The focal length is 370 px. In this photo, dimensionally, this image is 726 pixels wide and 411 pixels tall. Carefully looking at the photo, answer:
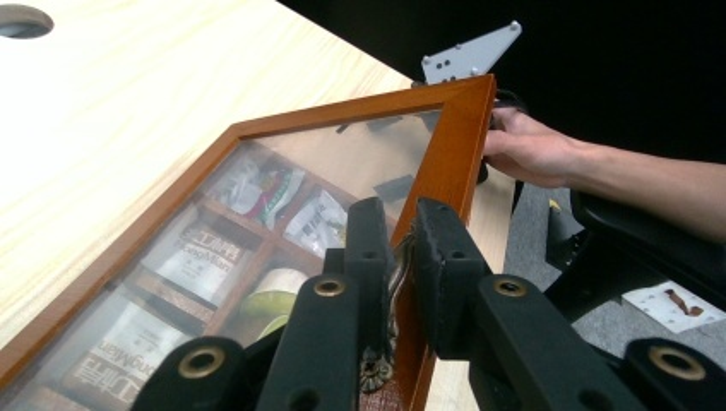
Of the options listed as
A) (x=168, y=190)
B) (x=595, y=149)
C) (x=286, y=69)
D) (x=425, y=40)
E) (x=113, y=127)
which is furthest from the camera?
(x=425, y=40)

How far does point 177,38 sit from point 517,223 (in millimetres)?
1437

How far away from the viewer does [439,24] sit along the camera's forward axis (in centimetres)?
64.8

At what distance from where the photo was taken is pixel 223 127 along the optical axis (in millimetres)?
353

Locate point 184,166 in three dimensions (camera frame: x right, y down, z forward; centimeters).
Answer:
(-15.2, -3.3, 31.5)

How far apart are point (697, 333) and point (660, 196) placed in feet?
5.263

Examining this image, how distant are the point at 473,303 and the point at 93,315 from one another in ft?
0.682

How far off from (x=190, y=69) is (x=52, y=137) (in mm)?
142

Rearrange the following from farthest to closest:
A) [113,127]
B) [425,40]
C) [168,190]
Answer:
[425,40] > [113,127] > [168,190]

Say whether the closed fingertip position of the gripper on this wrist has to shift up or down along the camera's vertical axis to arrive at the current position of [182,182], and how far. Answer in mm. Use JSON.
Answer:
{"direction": "up", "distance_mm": 24}

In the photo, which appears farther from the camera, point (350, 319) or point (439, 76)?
point (439, 76)

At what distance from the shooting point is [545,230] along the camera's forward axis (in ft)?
5.195

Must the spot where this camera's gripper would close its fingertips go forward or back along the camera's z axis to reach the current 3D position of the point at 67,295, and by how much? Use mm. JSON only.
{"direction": "forward", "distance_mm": 87}

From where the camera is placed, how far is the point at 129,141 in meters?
0.309

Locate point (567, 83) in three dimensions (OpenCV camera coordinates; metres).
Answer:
(0.346, -0.208, 0.625)

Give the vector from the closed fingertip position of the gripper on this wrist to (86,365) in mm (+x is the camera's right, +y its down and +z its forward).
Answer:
(-144, 70, 66)

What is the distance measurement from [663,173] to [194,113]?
1.513 ft

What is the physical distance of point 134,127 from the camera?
1.042ft

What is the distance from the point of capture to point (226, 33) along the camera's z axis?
1.409 feet

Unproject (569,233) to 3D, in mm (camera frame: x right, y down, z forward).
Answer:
(886, 121, 1592)

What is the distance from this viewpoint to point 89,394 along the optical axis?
17.1 centimetres

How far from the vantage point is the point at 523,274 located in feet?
4.544

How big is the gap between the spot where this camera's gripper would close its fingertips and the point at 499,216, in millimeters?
353

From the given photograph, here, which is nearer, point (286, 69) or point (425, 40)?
point (286, 69)

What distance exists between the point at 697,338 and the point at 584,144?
1.668 metres

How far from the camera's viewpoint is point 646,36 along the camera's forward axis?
535 mm

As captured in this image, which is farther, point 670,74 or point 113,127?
point 670,74
